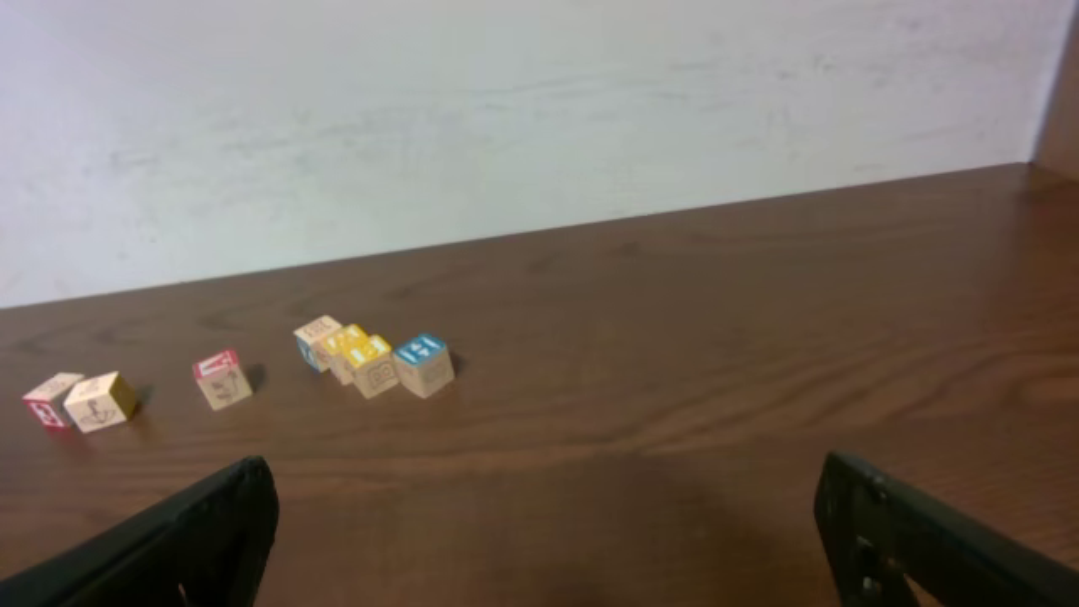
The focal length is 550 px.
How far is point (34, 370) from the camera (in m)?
0.505
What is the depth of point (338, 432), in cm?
37.2
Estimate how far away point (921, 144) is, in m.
0.589
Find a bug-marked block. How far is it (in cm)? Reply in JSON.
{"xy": [103, 402], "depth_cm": 40.2}
